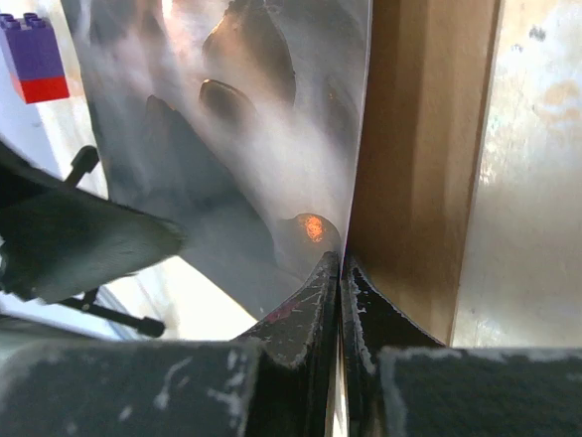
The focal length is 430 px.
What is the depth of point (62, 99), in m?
0.381
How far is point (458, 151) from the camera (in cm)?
10.7
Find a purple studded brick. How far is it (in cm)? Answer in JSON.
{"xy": [25, 35], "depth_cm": 31.9}
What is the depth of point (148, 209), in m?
0.290
